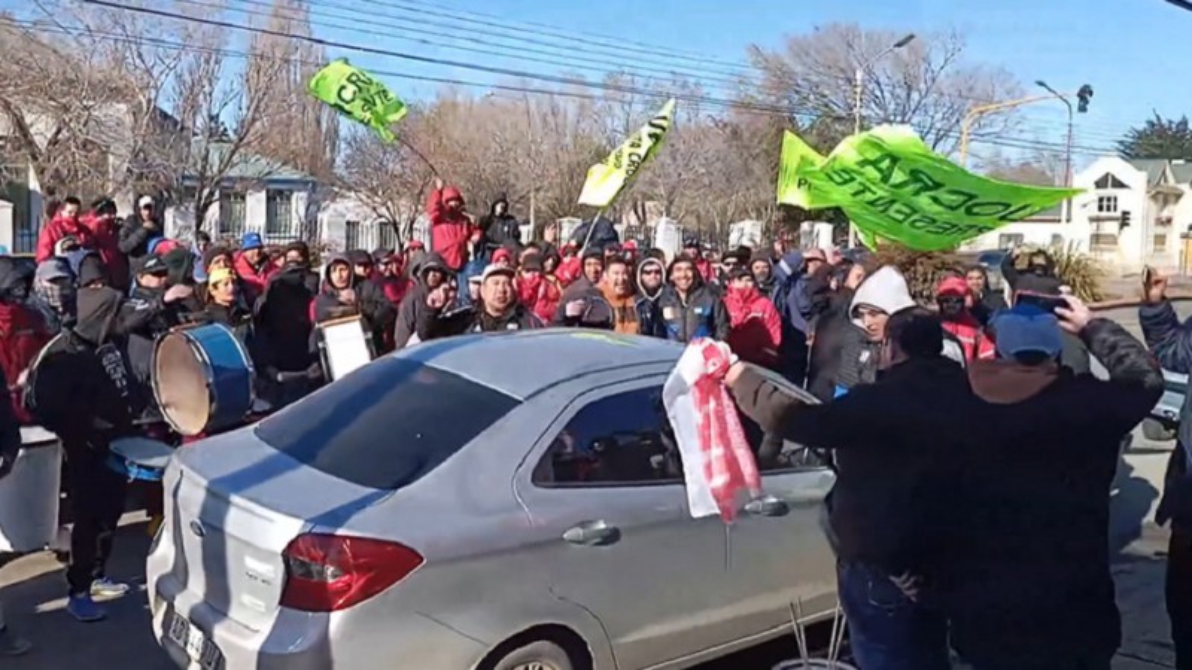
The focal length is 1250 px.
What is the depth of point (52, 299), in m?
6.182
